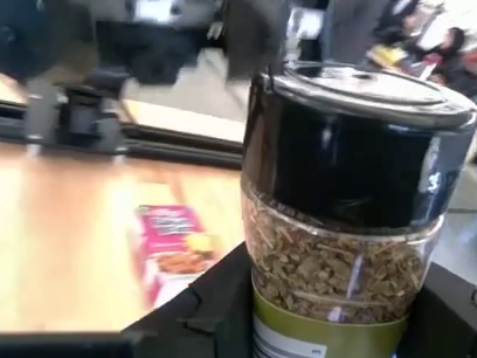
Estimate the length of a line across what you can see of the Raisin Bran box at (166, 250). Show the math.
Real span ≈ 8.6 cm
Opposite edges: (135, 260), (209, 238)
Apparent span = √((209 - 135)² + (260 - 238)²) = 77 px
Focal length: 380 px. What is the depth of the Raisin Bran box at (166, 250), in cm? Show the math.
Depth = focal length · real span / apparent span = 380 · 8.6 / 77 = 42.4 cm
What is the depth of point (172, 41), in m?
0.184
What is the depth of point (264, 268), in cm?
7.7
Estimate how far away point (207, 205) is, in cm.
58.5
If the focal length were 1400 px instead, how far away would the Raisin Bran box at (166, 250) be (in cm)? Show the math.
Depth = focal length · real span / apparent span = 1400 · 8.6 / 77 = 156.4 cm
